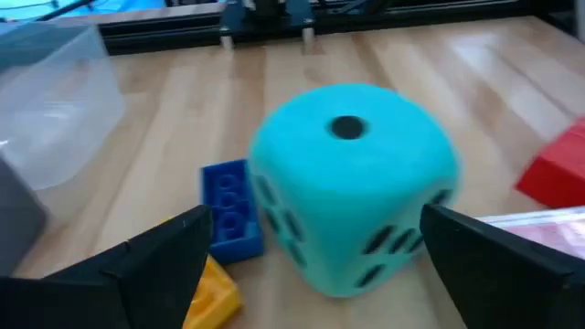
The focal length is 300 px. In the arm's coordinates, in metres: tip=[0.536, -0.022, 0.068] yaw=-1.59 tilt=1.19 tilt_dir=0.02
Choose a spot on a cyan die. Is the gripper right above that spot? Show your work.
Cyan die: at (352, 161)
Spot straight below the gripper: (322, 229)
Gap right in the image ≈ 0.014 m
Gap up in the image ≈ 0.020 m
Image right, in the arm's axes = (cos(yaw), sin(yaw)) = (cos(-1.59), sin(-1.59)) = (-0.019, -1.000)
Image up, in the arm's axes = (-sin(yaw), cos(yaw)) = (1.000, -0.019)
Move = gap right * image right + gap up * image up = 0.014 * (-0.019, -1.000) + 0.020 * (1.000, -0.019) = (0.020, -0.014) m
Goal = tip + move = (0.536, -0.022) + (0.020, -0.014) = (0.556, -0.036) m
Distance to move = sqrt(0.020^2 + (-0.014)^2) = 0.024 m
Lined up (within 0.02 m)? 0.024 >= 0.02, so no
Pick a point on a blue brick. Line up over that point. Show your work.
Blue brick: at (239, 241)
Spot straight below the gripper: (322, 229)
Gap right in the image ≈ -0.045 m
Gap up in the image ≈ 0.025 m, ignoring height (the point only appears below the landing spot because of the viewpoint)
Image right, in the arm's axes = (cos(yaw), sin(yaw)) = (cos(-1.59), sin(-1.59)) = (-0.019, -1.000)
Image up, in the arm's axes = (-sin(yaw), cos(yaw)) = (1.000, -0.019)
Move = gap right * image right + gap up * image up = -0.045 * (-0.019, -1.000) + 0.025 * (1.000, -0.019) = (0.026, 0.045) m
Goal = tip + move = (0.536, -0.022) + (0.026, 0.045) = (0.562, 0.023) m
Distance to move = sqrt(0.026^2 + 0.045^2) = 0.052 m
Lined up to begin with (within 0.02 m)? 0.052 >= 0.02, so no
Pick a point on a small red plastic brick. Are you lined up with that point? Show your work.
Small red plastic brick: at (551, 183)
Spot straight below the gripper: (322, 229)
Gap right in the image ≈ 0.141 m
Gap up in the image ≈ 0.057 m
Image right, in the arm's axes = (cos(yaw), sin(yaw)) = (cos(-1.59), sin(-1.59)) = (-0.019, -1.000)
Image up, in the arm's axes = (-sin(yaw), cos(yaw)) = (1.000, -0.019)
Move = gap right * image right + gap up * image up = 0.141 * (-0.019, -1.000) + 0.057 * (1.000, -0.019) = (0.054, -0.142) m
Goal = tip + move = (0.536, -0.022) + (0.054, -0.142) = (0.590, -0.164) m
Distance to move = sqrt(0.054^2 + (-0.142)^2) = 0.152 m
Lined up (within 0.02 m)? 0.152 >= 0.02, so no
